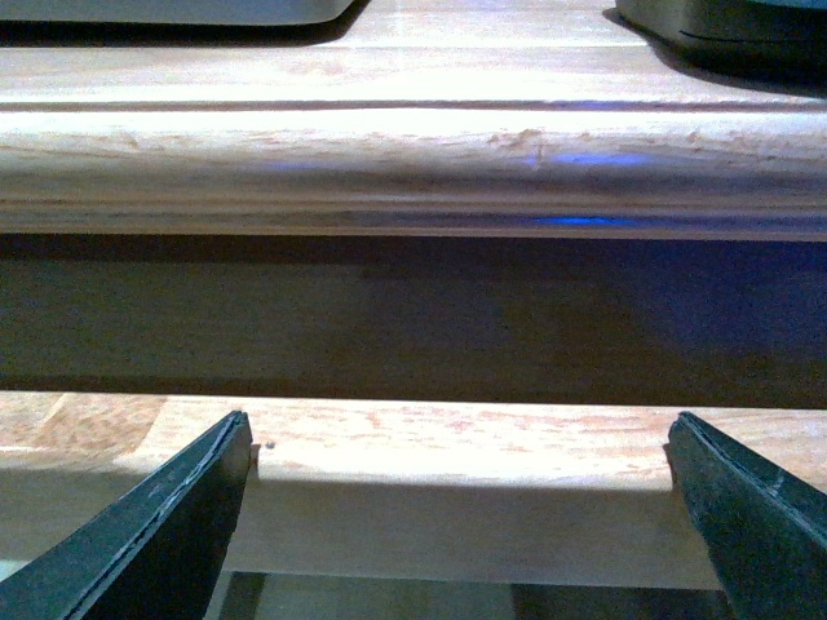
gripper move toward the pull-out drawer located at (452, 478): Left 0.000 meters, down 0.009 meters and back 0.004 meters
